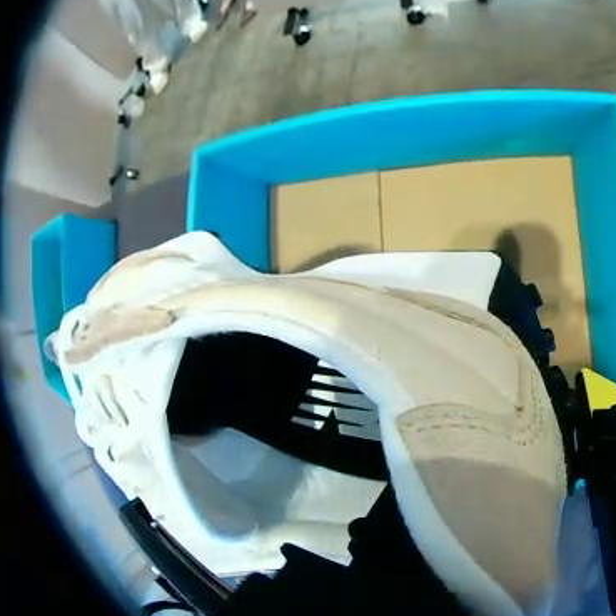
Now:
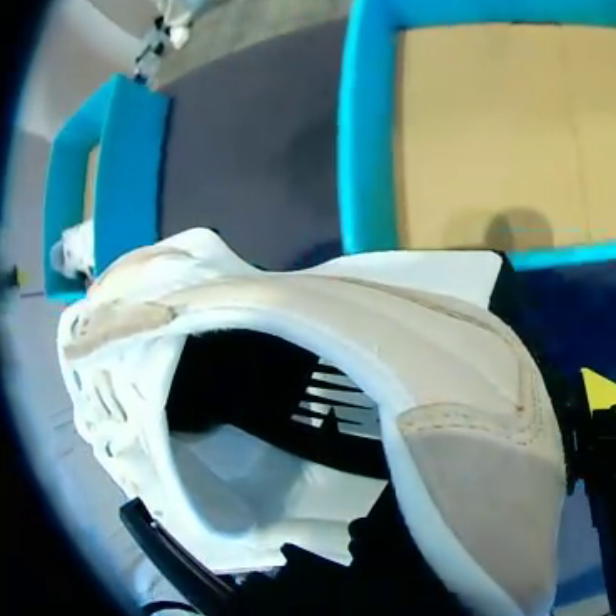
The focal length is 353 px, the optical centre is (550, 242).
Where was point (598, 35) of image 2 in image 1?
[482, 174]
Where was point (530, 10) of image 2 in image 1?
[390, 160]
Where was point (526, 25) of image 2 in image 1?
[395, 172]
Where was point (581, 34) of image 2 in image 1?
[461, 175]
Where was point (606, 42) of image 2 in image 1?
[492, 182]
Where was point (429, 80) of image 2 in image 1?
[300, 252]
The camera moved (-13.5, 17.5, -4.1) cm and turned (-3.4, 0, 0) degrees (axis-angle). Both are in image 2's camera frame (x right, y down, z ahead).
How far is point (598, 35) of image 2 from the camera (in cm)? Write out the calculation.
Same point in image 1: (482, 174)
Lens distortion: too large to triangulate
Depth ≈ 39.9 cm
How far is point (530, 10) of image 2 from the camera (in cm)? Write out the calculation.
Same point in image 1: (390, 160)
Lens distortion: too large to triangulate
Depth ≈ 35.3 cm
